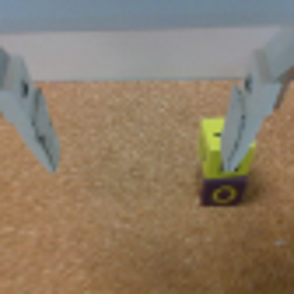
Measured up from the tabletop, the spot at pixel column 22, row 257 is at 0 centimeters.
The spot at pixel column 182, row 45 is 4 centimeters above the tabletop.
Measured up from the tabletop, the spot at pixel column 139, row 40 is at 5 centimeters.
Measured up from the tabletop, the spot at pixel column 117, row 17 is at 7 centimeters.
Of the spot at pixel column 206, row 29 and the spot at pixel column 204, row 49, the spot at pixel column 204, row 49 is lower.
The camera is 28 centimeters above the tabletop.
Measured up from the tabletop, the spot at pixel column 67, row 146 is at 0 centimeters.
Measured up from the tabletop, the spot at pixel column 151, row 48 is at 4 centimeters.
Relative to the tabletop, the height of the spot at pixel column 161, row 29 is 6 centimeters.
